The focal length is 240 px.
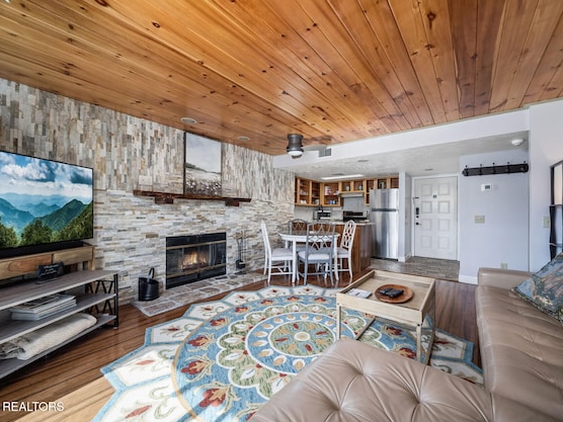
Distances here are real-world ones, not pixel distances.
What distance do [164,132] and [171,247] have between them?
1622mm

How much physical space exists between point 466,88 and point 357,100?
0.99 meters

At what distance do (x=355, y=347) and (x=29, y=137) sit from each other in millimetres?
3307

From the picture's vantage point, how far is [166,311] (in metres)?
2.83

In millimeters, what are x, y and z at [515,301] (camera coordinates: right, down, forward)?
(1794, 686, 1711)

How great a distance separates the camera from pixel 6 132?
231 cm

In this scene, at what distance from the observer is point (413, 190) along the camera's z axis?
594cm

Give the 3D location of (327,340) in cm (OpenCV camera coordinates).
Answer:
(41, 113, 207)

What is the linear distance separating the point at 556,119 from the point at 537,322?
7.62 ft

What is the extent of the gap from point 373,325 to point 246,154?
139 inches

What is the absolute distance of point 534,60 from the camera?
1.69m

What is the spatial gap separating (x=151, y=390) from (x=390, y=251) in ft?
17.7

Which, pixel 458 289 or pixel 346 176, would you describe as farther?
pixel 346 176

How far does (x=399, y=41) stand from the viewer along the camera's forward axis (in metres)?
1.57

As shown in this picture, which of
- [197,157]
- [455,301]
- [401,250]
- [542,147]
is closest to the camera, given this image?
[542,147]

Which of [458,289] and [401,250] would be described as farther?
[401,250]

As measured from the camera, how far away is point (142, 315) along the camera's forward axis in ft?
8.99

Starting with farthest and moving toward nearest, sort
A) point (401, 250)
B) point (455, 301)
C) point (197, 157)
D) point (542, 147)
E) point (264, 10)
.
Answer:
point (401, 250), point (197, 157), point (455, 301), point (542, 147), point (264, 10)

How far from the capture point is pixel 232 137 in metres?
3.92

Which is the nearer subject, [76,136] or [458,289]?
[76,136]

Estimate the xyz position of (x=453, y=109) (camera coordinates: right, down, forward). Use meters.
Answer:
(1.97, -1.16, 2.60)

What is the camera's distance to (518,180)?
3290 mm

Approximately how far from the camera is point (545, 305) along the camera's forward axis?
1.51 m
